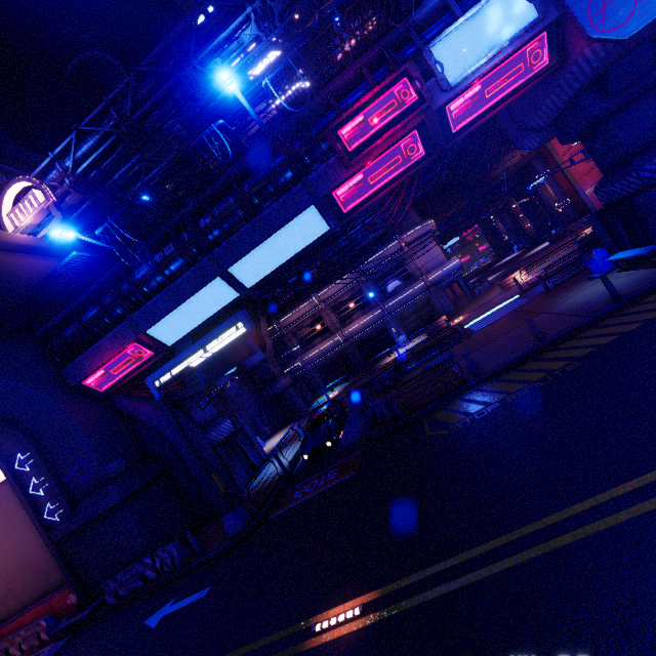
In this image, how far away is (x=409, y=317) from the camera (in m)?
32.9

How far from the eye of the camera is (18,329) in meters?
15.6

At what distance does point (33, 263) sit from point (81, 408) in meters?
8.93

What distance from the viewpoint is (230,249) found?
13.8m

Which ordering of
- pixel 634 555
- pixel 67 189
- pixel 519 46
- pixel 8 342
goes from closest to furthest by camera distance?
pixel 634 555, pixel 519 46, pixel 8 342, pixel 67 189

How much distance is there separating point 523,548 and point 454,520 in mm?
1678

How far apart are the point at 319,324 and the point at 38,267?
74.3 feet

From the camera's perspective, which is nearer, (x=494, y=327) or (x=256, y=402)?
(x=494, y=327)

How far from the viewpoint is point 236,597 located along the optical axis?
30.4ft

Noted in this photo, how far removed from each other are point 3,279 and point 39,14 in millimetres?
47619

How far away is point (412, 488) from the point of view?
9039mm

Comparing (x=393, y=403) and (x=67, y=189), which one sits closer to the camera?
(x=393, y=403)

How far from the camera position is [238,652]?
7.19 m

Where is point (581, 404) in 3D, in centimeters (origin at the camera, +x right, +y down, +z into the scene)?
(622, 187, 805)

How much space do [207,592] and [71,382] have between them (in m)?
11.8

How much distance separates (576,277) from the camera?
18.2 m

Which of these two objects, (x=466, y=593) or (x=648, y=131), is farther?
(x=648, y=131)

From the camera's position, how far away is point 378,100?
11.7 m

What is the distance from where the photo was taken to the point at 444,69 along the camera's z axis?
1125 cm

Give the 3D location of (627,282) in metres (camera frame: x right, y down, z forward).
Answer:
(11.89, -1.81, 13.01)

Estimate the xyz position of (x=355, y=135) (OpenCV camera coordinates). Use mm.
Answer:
(996, -7050, 12031)

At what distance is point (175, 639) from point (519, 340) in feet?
51.7

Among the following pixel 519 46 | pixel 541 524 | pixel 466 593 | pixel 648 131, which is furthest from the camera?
pixel 648 131
